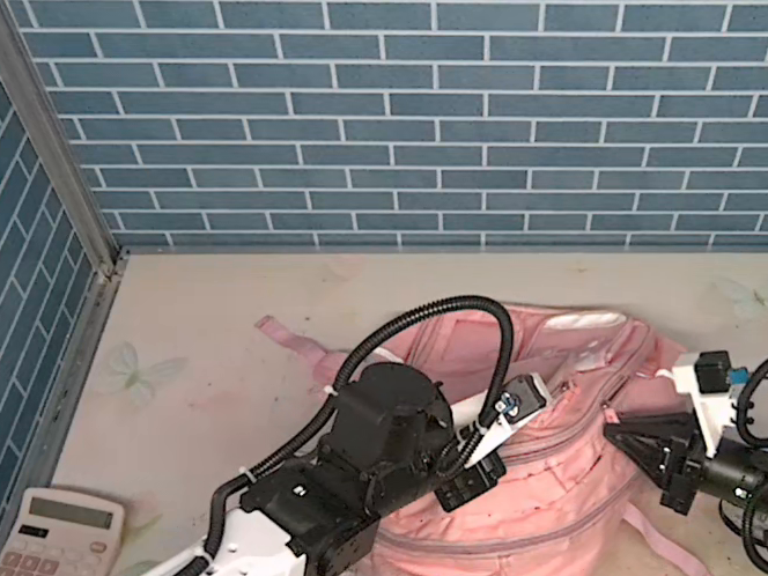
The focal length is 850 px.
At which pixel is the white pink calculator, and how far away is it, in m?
(57, 552), 0.918 m
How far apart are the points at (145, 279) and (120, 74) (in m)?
0.294
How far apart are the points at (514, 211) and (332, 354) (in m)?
0.340
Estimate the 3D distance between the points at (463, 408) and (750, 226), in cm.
72.2
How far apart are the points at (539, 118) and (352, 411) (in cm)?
62.4
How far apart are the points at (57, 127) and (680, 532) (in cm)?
91.5
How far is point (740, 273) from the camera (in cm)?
123.3
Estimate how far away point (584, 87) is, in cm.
107.3
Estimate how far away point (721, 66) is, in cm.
103.9
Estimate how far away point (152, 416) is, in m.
1.067
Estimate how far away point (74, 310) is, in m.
1.204
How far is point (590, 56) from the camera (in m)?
1.017
